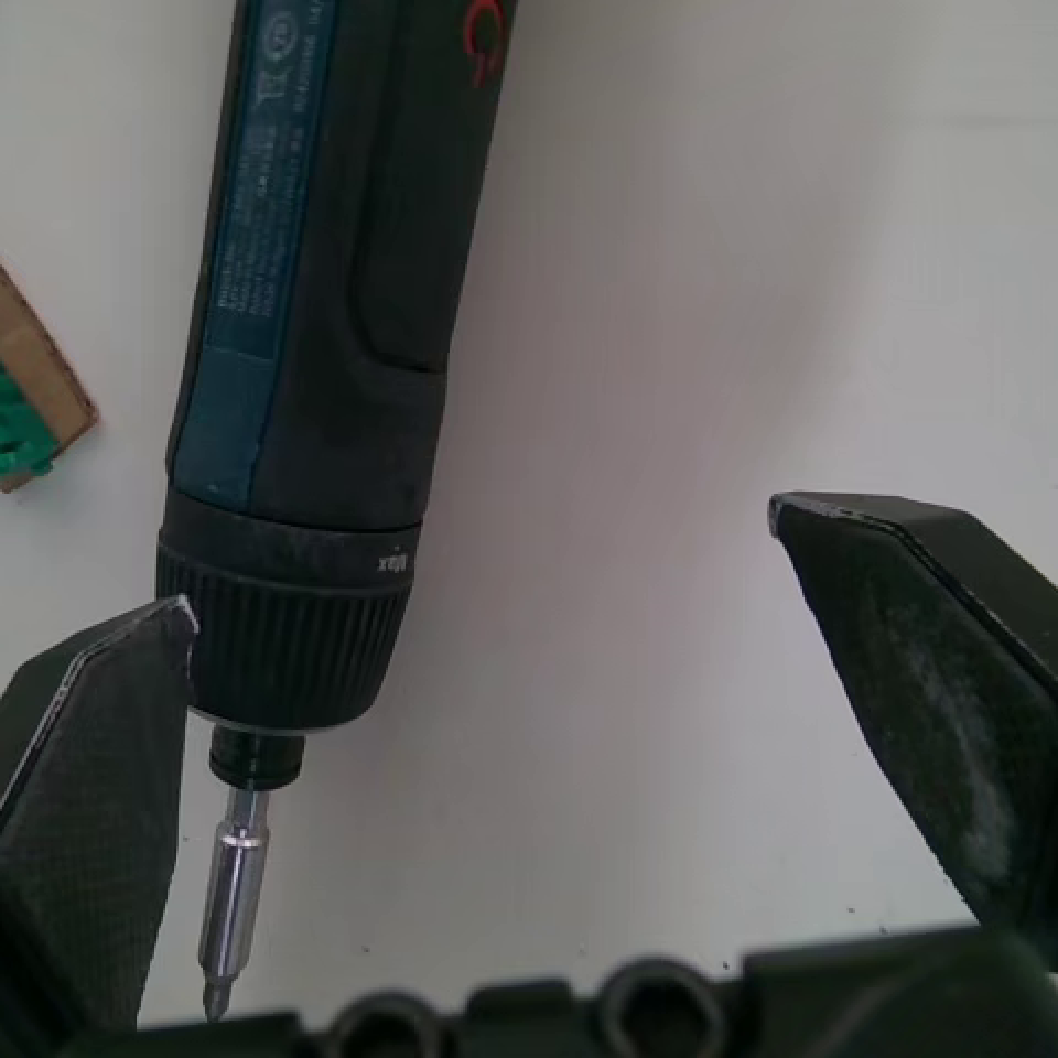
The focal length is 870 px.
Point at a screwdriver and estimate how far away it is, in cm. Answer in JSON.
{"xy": [358, 100], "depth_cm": 10.2}
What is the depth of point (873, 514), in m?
0.083
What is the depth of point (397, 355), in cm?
11.2
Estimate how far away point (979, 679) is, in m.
0.067
